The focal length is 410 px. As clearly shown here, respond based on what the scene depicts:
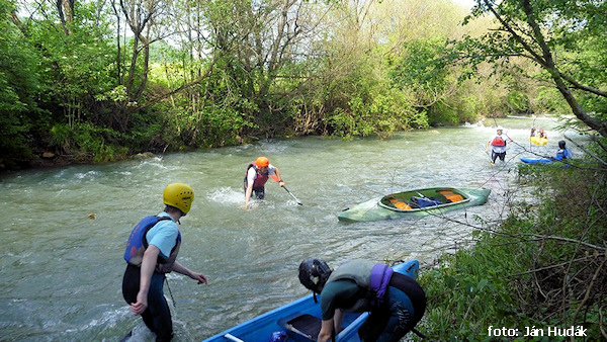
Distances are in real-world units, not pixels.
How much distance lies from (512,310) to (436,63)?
161 inches

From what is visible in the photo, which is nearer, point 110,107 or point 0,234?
point 0,234

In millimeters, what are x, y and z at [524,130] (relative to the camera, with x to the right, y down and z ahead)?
(13835, -2564, 25688)

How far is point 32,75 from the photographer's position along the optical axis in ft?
38.4

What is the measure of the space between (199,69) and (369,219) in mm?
11313

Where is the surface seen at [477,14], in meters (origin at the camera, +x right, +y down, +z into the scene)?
(2.58, -2.33, 6.11)

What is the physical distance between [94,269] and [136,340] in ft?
10.5

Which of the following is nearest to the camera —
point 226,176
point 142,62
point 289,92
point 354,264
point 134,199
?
point 354,264

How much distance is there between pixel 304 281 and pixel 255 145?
56.2ft

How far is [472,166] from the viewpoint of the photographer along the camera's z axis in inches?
592

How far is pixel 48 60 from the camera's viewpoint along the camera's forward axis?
1260 centimetres

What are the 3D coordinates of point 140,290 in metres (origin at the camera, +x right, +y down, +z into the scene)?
(-1.19, 0.87, 2.99)

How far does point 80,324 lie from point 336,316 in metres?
3.29

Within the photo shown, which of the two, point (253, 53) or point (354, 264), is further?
point (253, 53)

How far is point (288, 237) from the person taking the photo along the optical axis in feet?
25.5

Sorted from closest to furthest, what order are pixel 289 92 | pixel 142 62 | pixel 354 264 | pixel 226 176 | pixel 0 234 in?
pixel 354 264
pixel 0 234
pixel 226 176
pixel 142 62
pixel 289 92

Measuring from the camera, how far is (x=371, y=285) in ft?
9.65

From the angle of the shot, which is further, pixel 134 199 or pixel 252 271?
pixel 134 199

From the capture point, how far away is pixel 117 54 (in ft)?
49.4

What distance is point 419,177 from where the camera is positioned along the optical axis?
13.2 m

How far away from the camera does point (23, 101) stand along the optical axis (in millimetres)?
12195

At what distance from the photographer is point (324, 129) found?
24172 millimetres

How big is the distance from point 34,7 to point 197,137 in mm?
7425
